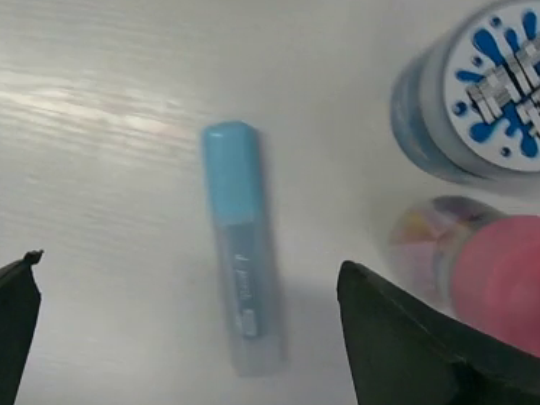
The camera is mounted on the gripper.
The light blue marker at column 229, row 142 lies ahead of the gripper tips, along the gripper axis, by 10.1 cm.
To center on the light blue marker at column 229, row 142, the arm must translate right.
